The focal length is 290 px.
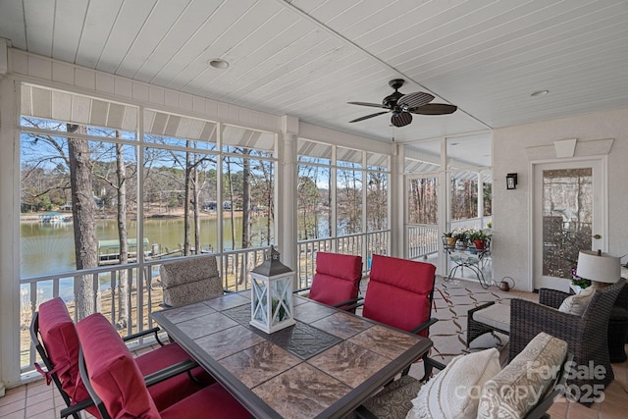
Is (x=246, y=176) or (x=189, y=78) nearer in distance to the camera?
(x=189, y=78)

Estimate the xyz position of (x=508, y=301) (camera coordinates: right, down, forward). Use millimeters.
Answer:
(3007, 1424, 4520)

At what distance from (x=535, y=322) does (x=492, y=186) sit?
3.62 meters

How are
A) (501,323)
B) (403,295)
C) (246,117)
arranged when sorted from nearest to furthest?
(403,295), (501,323), (246,117)

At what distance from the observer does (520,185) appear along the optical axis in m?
5.07

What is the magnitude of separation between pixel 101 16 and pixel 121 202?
6.46 feet

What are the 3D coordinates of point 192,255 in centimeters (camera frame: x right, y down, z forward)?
(-159, 60, 384)

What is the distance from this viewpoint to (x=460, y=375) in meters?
1.10

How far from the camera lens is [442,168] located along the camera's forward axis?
6.05 m

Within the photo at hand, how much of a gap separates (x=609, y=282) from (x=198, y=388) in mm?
3481

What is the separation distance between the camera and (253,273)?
6.31 feet

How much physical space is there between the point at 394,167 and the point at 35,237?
6.15m

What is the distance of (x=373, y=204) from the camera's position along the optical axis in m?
6.41

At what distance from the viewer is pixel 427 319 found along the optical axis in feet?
7.25

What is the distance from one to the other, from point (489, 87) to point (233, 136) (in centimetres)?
329

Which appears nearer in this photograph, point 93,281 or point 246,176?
point 93,281

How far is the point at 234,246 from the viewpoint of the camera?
425 centimetres

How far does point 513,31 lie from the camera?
226 cm

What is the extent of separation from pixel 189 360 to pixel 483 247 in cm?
519

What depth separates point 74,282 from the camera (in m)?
2.97

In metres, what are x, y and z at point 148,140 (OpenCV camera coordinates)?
(-1.93, -0.80, 3.41)

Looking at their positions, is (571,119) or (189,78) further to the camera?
(571,119)

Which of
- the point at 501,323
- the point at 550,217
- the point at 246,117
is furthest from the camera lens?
the point at 550,217
